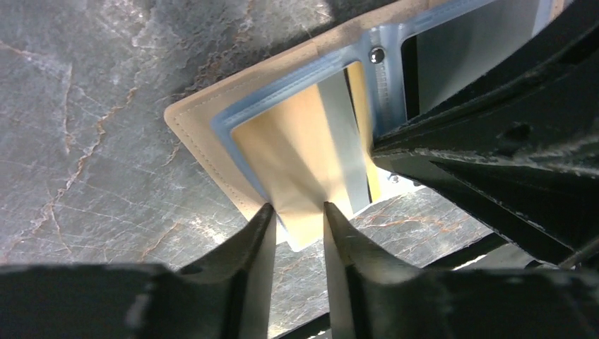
From where the picture was taken, pixel (x=345, y=295) is about 73 millimeters away.
The image puts pixel (x=439, y=66) at a depth of 126 millimeters.
From the viewpoint of this photo, pixel (x=191, y=243) is 164 millimeters away.
Taking depth into account, pixel (x=439, y=66) and pixel (x=138, y=93) are 116 millimeters apart.
